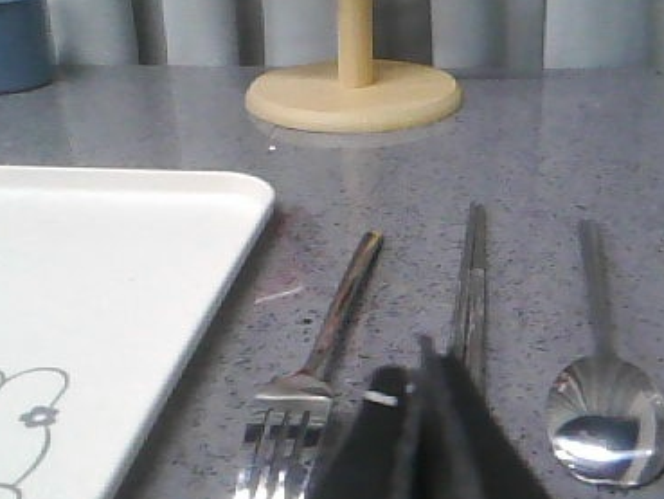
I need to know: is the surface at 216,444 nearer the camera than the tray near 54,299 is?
Yes.
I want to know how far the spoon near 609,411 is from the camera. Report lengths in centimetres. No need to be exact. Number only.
27
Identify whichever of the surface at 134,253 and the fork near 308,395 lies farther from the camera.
surface at 134,253
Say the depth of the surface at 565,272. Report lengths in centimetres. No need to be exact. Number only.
37
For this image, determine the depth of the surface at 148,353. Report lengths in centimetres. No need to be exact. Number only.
32
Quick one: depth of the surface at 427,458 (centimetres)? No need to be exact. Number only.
9
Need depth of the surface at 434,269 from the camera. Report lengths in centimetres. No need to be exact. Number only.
37
